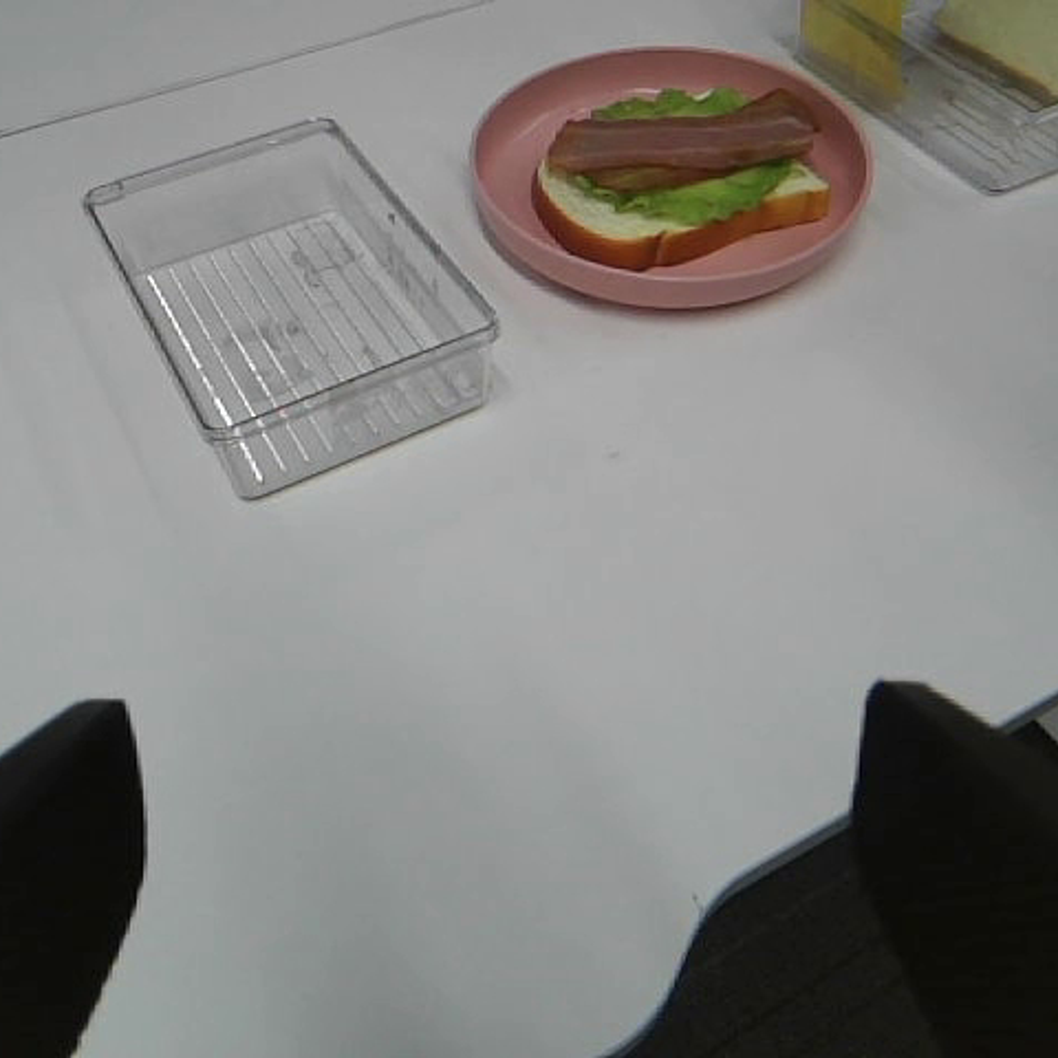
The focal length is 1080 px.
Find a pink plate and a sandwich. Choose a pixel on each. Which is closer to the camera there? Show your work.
Pink plate: at (512, 137), depth ≈ 61.7 cm
Sandwich: at (655, 181), depth ≈ 55.3 cm
Compare the depths: 55.3 < 61.7
Closer: sandwich
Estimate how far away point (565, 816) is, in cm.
37.1
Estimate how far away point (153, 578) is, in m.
0.44
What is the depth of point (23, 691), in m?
0.41
